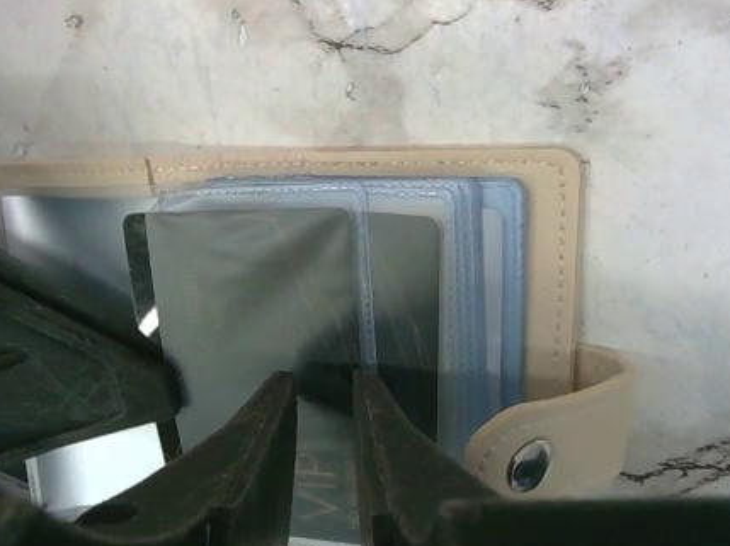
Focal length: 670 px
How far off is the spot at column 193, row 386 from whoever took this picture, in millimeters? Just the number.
161
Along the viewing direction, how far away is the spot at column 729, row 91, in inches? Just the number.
4.6
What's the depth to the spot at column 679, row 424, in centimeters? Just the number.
13.7
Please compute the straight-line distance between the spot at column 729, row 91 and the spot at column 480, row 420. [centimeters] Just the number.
7.9
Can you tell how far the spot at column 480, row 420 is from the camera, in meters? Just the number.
0.145
